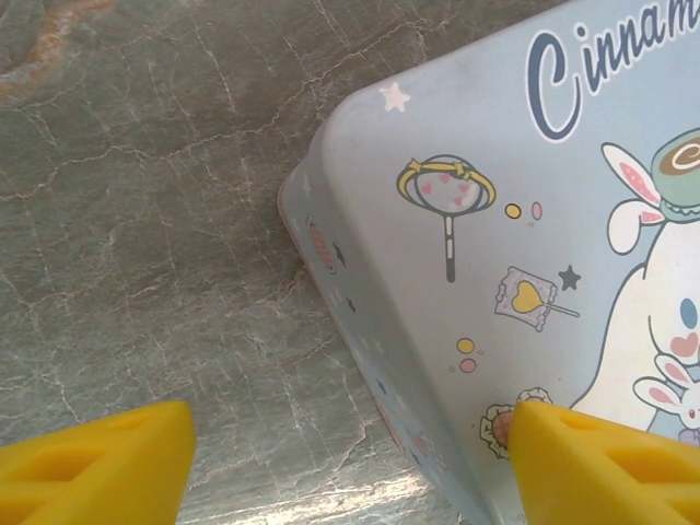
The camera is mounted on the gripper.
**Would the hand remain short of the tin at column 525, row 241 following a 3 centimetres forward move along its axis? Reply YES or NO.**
NO

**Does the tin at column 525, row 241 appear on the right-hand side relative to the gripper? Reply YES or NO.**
YES

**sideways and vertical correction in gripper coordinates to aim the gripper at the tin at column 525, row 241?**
3.8 centimetres right; 3.6 centimetres up

